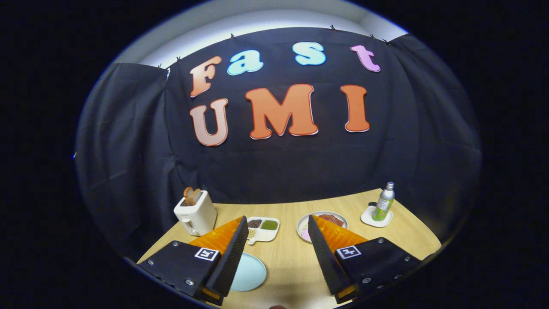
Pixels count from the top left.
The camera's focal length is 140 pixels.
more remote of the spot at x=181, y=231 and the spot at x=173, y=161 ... the spot at x=173, y=161
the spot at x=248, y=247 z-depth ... 42.1 centimetres
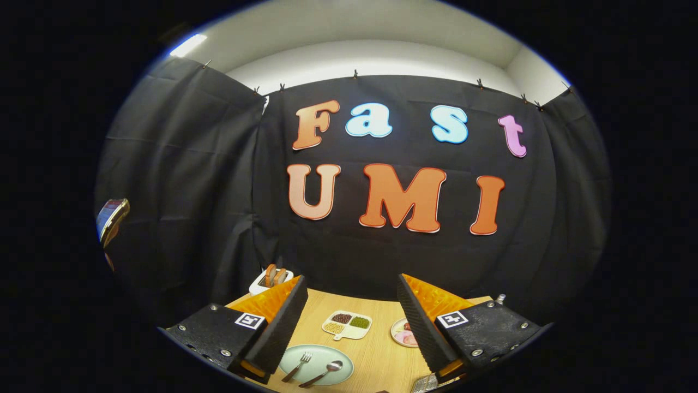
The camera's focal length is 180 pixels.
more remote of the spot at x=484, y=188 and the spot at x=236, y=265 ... the spot at x=236, y=265
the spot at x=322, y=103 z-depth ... 85.8 centimetres
